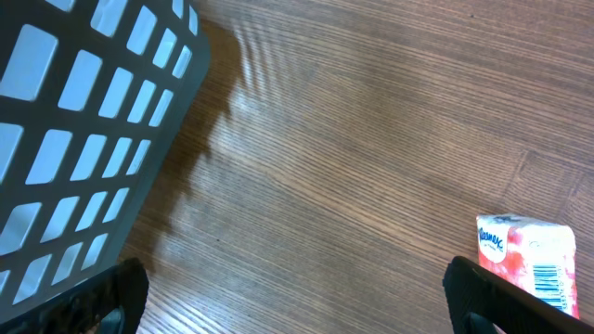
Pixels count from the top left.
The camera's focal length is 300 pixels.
Q: Measured only along the gripper's pointing direction, how far away from the fingertips is the crinkled red snack packet in centimetres? Tell me briefly.
A: The crinkled red snack packet is 5.7 centimetres ahead.
Q: What two moves in the plane normal to the approach direction would put the TCP in line with the barcode in centimetres? Reply in plain English.
A: 13.5 centimetres right and 5.7 centimetres down to line up with the barcode.
Q: From the wrist camera, does the crinkled red snack packet show up left or right of the gripper? Tell me briefly.
A: Right, as far as I can tell.
Q: How much farther forward along the gripper's pointing direction is the barcode than the fingertips in centimetres? Tell me briefly.
A: Around 4.3 centimetres to go.
